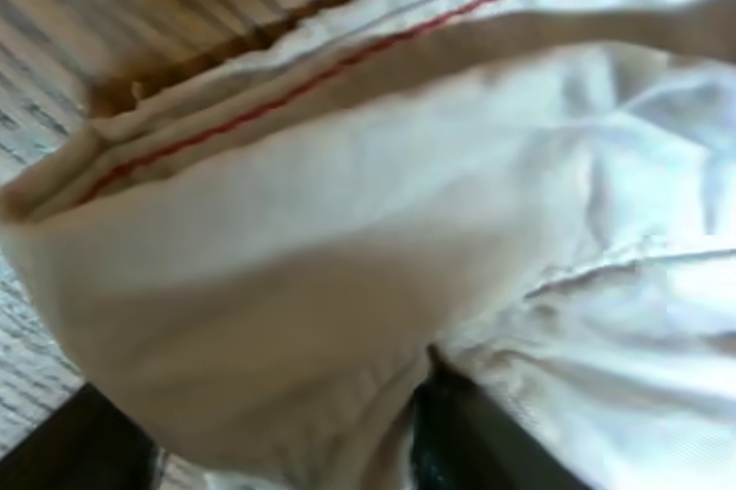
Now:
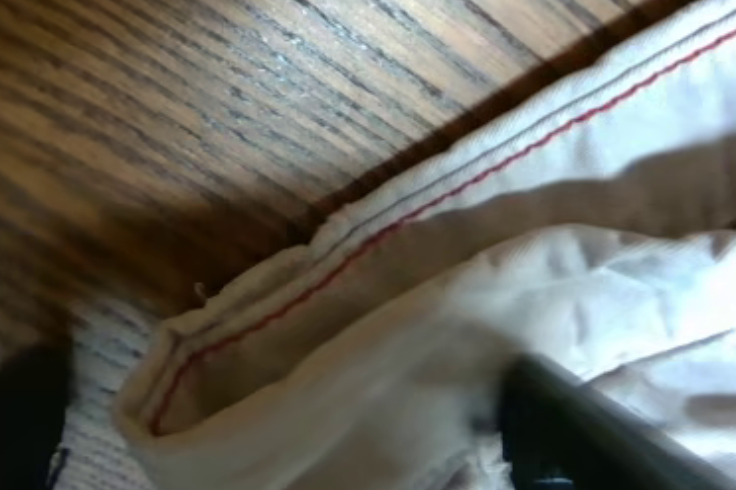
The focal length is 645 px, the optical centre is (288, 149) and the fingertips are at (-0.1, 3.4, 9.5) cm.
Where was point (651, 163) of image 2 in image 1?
out of view
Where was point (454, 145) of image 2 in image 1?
out of view
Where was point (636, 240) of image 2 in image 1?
[691, 62]
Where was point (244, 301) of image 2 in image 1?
[183, 108]
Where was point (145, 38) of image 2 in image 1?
out of view
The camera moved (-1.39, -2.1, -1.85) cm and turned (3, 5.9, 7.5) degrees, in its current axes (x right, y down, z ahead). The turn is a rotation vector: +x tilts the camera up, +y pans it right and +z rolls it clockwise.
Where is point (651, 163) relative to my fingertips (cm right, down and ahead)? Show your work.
Match in image 1: out of view, so can't triangulate
Depth ~ 9.8 cm
Right of the camera = (x - centre x) * depth / focal length = (651 - 288) * 9.8 / 645 = 5.5 cm
Down from the camera = (y - centre y) * depth / focal length = (163 - 149) * 9.8 / 645 = 0.2 cm
From the fingertips = (right, down, depth) - fingertips = (5.5, 0.2, 9.8) - (-0.1, 3.4, 9.5) = (5.6, -3.2, 0.3) cm
Between the fingers? no
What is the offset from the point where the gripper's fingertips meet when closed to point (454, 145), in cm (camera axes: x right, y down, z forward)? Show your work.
Match in image 1: out of view, so can't triangulate
Depth ~ 9.9 cm
Right of the camera = (x - centre x) * depth / focal length = (454 - 288) * 9.9 / 645 = 2.5 cm
Down from the camera = (y - centre y) * depth / focal length = (145 - 149) * 9.9 / 645 = -0.1 cm
From the fingertips = (right, down, depth) - fingertips = (2.5, -0.1, 9.9) - (-0.1, 3.4, 9.5) = (2.6, -3.5, 0.4) cm
Between the fingers? no
